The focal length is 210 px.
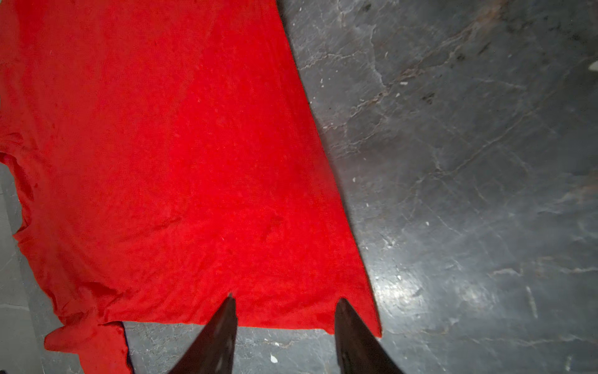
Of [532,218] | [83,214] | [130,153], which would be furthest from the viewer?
[83,214]

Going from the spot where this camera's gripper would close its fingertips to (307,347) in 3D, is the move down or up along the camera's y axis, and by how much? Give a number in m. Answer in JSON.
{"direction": "down", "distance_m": 0.084}

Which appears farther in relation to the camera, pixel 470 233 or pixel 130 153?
pixel 130 153

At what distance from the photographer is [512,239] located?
0.407ft

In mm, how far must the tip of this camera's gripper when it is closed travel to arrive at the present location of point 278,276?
101

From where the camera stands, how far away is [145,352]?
29.5 centimetres

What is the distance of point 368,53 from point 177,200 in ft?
0.729

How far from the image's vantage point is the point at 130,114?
0.824ft

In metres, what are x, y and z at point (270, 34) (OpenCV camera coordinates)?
(-0.014, -0.116, 0.169)

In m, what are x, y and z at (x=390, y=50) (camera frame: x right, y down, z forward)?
(0.069, -0.085, 0.139)

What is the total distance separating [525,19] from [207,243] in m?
0.277

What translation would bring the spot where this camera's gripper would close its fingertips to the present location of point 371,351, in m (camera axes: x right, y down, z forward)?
(0.026, -0.004, -0.032)

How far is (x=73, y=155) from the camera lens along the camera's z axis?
0.315 meters

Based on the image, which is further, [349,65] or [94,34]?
[94,34]

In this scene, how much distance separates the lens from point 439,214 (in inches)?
5.40

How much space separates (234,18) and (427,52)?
15.3cm

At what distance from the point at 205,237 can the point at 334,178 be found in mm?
149

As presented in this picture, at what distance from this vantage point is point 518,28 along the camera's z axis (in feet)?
0.374

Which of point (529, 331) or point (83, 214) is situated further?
point (83, 214)

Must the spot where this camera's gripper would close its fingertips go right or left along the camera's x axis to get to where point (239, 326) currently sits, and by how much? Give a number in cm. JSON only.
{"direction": "left", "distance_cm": 4.9}

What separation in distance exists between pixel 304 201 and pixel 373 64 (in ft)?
0.345

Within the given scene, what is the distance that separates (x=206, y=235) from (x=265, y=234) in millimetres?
72

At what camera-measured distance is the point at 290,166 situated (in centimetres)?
17.5

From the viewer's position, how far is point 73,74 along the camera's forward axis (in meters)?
0.294

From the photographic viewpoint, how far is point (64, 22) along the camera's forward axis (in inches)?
11.48

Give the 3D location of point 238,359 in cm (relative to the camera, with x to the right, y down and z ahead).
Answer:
(-5.2, 17.3, 22.3)

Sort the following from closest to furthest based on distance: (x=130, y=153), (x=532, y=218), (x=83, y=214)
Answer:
(x=532, y=218) < (x=130, y=153) < (x=83, y=214)
